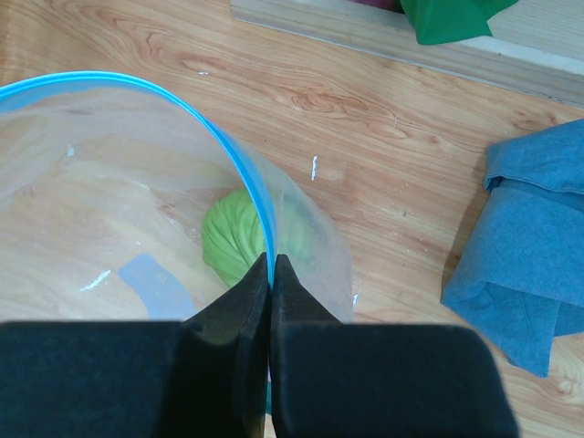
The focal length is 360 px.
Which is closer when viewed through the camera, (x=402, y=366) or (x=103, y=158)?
(x=402, y=366)

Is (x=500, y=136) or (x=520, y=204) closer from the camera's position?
(x=520, y=204)

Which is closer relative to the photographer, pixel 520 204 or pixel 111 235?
pixel 520 204

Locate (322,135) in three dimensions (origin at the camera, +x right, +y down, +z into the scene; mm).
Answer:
(35, -86, 377)

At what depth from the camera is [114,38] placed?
0.375 m

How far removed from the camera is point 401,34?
34.6 cm

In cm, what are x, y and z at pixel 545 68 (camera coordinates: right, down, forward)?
(25.4, -14.7, 34.9)

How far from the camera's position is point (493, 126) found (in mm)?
387

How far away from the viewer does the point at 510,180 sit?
0.341 meters

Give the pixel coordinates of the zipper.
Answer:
(183,109)

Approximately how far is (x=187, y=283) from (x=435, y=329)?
34.7 centimetres

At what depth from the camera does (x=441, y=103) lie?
0.387m

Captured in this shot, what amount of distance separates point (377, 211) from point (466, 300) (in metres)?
0.125

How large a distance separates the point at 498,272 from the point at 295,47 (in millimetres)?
304

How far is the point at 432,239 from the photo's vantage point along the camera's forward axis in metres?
0.372

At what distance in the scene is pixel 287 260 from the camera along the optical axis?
13.4 cm

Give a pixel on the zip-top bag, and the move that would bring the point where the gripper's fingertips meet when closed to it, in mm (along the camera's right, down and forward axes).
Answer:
(110, 182), offset (-176, -54, 211)

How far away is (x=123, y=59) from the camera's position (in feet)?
1.226

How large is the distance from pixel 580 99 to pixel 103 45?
1.696ft
